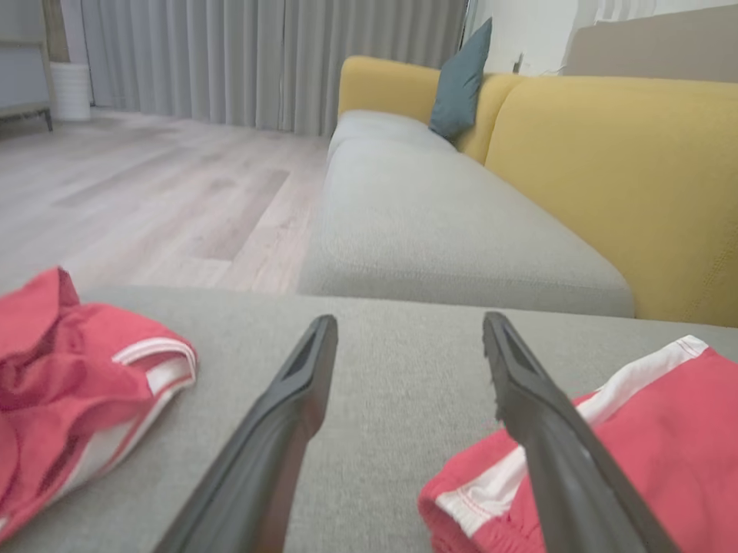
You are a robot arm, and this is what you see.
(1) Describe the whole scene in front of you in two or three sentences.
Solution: Your two gripper fingers are open above a grey upholstered surface, with red cloth trimmed in white to the left and right. Beyond it, a sofa with grey seats and a yellow back stretches away, with a teal pillow leaning on it. Grey curtains hang at the far end of a room with a pale wooden floor.
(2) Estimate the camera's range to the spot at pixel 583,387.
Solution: The depth at the spot at pixel 583,387 is 11.1 inches.
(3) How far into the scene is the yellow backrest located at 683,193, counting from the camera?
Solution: The range from the camera to the yellow backrest located at 683,193 is 22.5 inches.
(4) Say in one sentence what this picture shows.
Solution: Two dark gripper fingers point over a grey sofa surface with red and white fabric lying on either side, in a room with a wooden floor.
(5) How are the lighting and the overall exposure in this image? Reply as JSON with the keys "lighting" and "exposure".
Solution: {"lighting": "soft and even", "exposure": "bright, slightly washed out"}
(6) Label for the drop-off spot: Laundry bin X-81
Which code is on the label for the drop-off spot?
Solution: X-81
